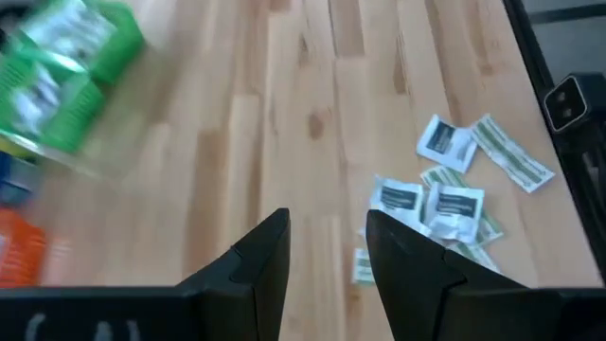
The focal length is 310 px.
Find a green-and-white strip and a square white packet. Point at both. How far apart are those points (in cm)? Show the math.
Green-and-white strip: at (526, 171), depth ≈ 31.1 cm
Square white packet: at (447, 145), depth ≈ 33.3 cm
Gap across the image ≈ 7.8 cm
Depth gap = 33.3 - 31.1 = 2.2 cm
Straight-line distance = √(gap across the image² + depth gap²) = √(7.8² + 2.2²) = 8.1 cm
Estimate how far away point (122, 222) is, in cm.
36.3
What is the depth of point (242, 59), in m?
0.428
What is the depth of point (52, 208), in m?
0.385
